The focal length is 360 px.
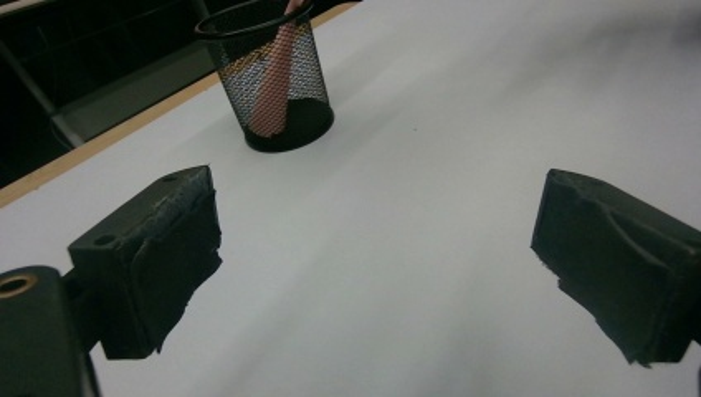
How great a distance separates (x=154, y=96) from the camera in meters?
1.649

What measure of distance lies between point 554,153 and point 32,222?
0.400 metres

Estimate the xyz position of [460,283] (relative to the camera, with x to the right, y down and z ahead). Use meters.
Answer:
(0.054, 0.042, 0.174)

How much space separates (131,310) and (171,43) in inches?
76.01

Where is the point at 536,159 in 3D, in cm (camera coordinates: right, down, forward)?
(12.3, -2.5, 23.3)

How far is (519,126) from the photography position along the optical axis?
26.4 centimetres

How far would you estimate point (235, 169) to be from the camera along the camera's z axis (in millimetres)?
291

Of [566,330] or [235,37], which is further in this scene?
[235,37]

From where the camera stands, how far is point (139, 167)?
12.76 inches

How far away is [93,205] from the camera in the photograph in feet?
0.952

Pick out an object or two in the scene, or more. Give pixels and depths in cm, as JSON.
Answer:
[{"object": "pink handle", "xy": [273, 85], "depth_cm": 26.5}]

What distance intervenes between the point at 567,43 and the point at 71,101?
171.3cm

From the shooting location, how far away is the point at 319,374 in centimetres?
15.3

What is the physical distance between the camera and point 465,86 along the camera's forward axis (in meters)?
0.325

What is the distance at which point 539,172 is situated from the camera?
0.223 meters

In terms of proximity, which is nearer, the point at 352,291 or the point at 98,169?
the point at 352,291

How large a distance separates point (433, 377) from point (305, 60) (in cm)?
22.7

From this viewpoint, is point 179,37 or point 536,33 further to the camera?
point 179,37
